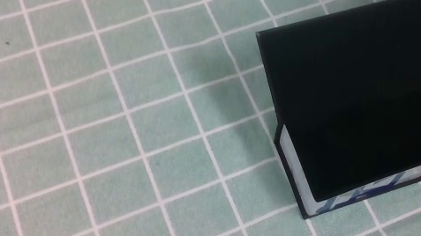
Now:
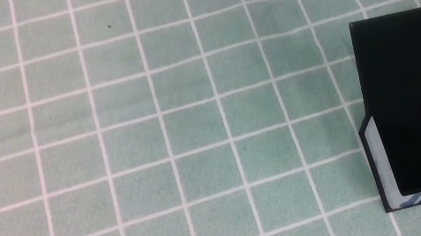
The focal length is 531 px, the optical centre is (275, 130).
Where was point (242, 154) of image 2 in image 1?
[155, 170]
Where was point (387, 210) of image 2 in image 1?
[304, 217]
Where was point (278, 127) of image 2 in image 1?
[192, 140]
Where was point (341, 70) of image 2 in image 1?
[254, 79]
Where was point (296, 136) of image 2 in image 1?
[210, 147]
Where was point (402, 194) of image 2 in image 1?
[317, 200]
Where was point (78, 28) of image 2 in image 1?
out of view
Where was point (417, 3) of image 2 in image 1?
[325, 11]
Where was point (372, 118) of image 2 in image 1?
[284, 126]
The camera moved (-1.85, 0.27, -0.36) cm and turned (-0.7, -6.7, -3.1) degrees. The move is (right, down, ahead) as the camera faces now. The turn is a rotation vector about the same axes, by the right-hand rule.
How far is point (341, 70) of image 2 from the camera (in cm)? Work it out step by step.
In image 1: (254, 79)
Lens distortion: small
With the camera's turn undone = (254, 79) rotated by (0.7, 6.7, 3.1) degrees = (319, 73)
Disparity in x = 319 - 341 = -22 px
Pixels from centre = 319 - 275 = 44 px
Depth = (focal length * move right - pixels from centre * move ahead) / disparity = (531 * (-1.85) - 44 * (-0.36)) / (-22) = (-982.35 - (-15.84)) / (-22) = -966.51 / (-22) = 43.9 cm
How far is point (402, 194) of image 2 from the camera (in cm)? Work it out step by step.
In image 1: (317, 200)
Lens distortion: small
With the camera's turn undone = (317, 200) rotated by (0.7, 6.7, 3.1) degrees = (376, 198)
Disparity in x = 376 - 402 = -26 px
Pixels from centre = 376 - 275 = 101 px
Depth = (focal length * move right - pixels from centre * move ahead) / disparity = (531 * (-1.85) - 101 * (-0.36)) / (-26) = (-982.35 - (-36.36)) / (-26) = -945.99 / (-26) = 36.4 cm
